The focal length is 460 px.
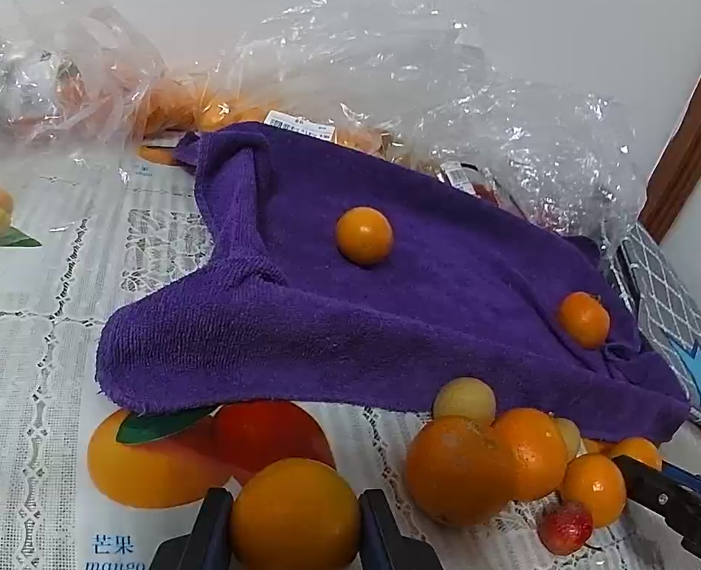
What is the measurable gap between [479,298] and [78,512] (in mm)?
259

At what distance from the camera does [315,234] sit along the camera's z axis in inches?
10.61

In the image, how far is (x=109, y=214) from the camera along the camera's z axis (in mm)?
216

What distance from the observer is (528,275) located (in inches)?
14.92

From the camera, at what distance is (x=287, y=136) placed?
316 mm

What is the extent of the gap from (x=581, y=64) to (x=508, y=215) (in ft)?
1.097

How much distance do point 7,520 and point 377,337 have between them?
0.136 metres

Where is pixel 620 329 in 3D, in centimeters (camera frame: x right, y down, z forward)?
(23.4, 2.5, 34.1)

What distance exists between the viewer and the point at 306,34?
0.378m

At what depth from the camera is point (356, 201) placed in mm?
335

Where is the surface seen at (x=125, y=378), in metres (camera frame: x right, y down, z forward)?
(-0.070, 0.027, 0.128)

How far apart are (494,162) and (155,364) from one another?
1.326ft

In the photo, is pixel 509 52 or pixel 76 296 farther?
pixel 509 52

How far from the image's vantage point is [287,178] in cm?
31.1

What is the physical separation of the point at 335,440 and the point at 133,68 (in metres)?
0.296

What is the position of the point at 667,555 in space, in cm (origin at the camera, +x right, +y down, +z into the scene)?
(19.2, 13.8, 18.0)

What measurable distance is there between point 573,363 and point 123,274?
28.0cm

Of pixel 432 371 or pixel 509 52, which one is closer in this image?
pixel 432 371

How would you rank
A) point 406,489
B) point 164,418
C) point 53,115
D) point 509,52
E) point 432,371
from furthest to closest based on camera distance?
point 509,52
point 53,115
point 432,371
point 406,489
point 164,418

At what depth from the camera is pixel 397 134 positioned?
0.422 m

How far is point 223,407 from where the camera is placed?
146 millimetres

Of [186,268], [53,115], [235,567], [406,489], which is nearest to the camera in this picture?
[235,567]

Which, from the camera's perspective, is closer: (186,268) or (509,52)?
(186,268)
